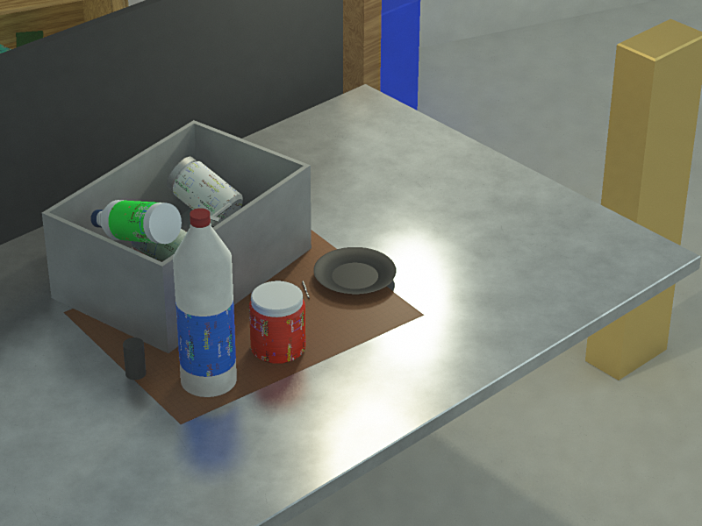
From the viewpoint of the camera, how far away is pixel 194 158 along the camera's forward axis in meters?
3.118

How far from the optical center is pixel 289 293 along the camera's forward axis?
2.761m

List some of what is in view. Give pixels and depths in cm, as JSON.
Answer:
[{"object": "jar", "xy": [203, 188], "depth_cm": 296.7}, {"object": "bottle", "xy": [139, 221], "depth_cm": 276.7}]

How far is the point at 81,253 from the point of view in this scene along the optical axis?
2.824m

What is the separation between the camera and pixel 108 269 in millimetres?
2799

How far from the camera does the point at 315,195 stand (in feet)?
10.524

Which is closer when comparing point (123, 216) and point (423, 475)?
point (123, 216)

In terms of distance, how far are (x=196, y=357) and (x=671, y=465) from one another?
163.0 centimetres

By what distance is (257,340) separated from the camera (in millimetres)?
2768

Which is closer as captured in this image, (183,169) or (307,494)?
(307,494)

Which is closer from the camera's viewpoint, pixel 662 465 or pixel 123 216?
pixel 123 216

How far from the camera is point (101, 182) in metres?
2.924

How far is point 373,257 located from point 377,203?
7.61 inches

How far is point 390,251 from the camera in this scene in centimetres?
305.5

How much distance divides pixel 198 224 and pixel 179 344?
0.734 ft

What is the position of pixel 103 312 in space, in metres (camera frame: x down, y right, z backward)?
(0.081, -0.407, -2.863)

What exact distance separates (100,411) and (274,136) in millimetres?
879

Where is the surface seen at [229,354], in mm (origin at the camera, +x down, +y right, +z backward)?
(142, -188, -2692)
